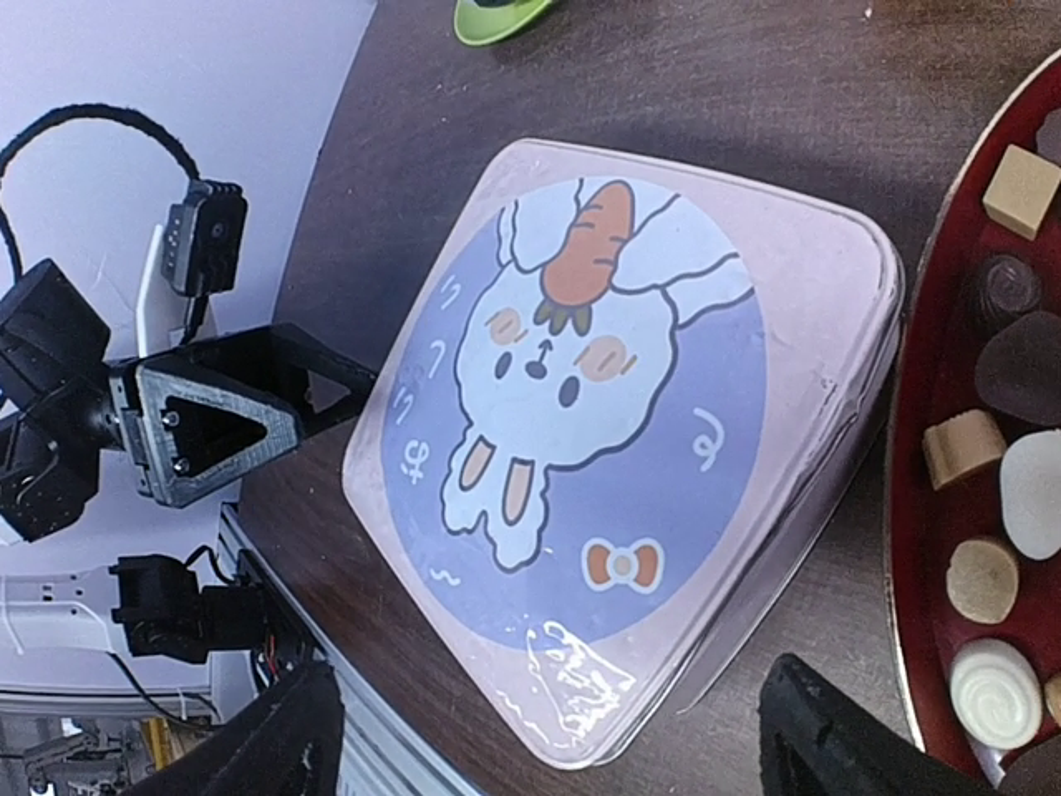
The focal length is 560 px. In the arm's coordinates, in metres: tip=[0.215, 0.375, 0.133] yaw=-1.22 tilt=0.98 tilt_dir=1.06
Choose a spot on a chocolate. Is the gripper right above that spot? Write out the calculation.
Chocolate: pixel (1018, 365)
Spot straight below the gripper: (699, 646)
Offset right in the image ≈ 0.089 m
Offset up in the image ≈ 0.065 m
Image right, in the arm's axes = (cos(yaw), sin(yaw)) = (cos(-1.22), sin(-1.22)) = (0.344, -0.939)
Image up, in the arm's axes = (-sin(yaw), cos(yaw)) = (0.939, 0.344)
Move = offset right × image right + offset up × image up = 0.089 × (0.344, -0.939) + 0.065 × (0.939, 0.344) = (0.092, -0.061) m
Goal = tip + move = (0.215, 0.375) + (0.092, -0.061) = (0.307, 0.314) m
Distance to move = √(0.092² + (-0.061)²) = 0.110 m
Lined up (within 0.02 m)? 0.110 ≥ 0.02, so no
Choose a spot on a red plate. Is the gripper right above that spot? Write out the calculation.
Red plate: pixel (930, 521)
Spot straight below the gripper: (699, 646)
Offset right in the image ≈ 0.054 m
Offset up in the image ≈ 0.026 m
Image right, in the arm's axes = (cos(yaw), sin(yaw)) = (cos(-1.22), sin(-1.22)) = (0.344, -0.939)
Image up, in the arm's axes = (-sin(yaw), cos(yaw)) = (0.939, 0.344)
Move = offset right × image right + offset up × image up = 0.054 × (0.344, -0.939) + 0.026 × (0.939, 0.344) = (0.043, -0.042) m
Goal = tip + move = (0.215, 0.375) + (0.043, -0.042) = (0.258, 0.333) m
Distance to move = √(0.043² + (-0.042)²) = 0.060 m
Lined up (within 0.02 m)? 0.060 ≥ 0.02, so no
